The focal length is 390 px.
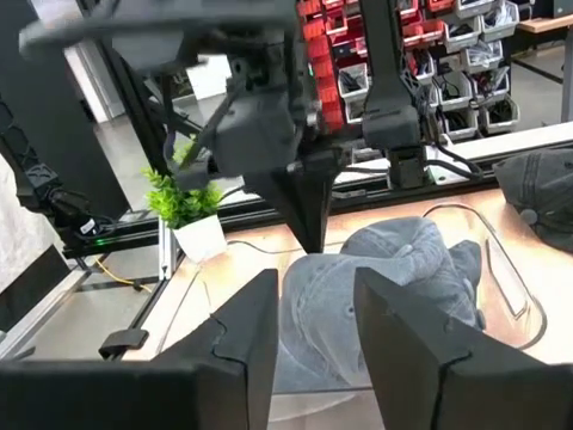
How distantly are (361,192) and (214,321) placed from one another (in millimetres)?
537

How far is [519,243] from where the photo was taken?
429mm

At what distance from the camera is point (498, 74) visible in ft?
6.14

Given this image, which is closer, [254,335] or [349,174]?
[254,335]

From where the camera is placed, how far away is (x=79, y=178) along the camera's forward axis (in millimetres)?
2971

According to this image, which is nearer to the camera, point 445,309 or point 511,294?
point 445,309

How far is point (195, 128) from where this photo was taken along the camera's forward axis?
0.57 meters

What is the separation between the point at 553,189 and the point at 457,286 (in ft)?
0.75

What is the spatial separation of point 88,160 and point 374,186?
10.199ft

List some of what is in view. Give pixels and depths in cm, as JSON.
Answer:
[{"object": "cap", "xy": [325, 301], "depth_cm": 22.4}]

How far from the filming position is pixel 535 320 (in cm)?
33.9

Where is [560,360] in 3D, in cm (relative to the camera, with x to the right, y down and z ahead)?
(21.4, 11.3, 30.1)

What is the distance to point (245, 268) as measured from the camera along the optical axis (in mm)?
543

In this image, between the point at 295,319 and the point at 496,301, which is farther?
the point at 496,301

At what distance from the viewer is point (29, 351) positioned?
198.7cm

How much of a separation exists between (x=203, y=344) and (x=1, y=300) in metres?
2.73

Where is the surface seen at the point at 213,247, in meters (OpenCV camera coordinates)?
(-0.112, 0.050, 0.582)

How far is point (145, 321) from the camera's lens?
496 mm
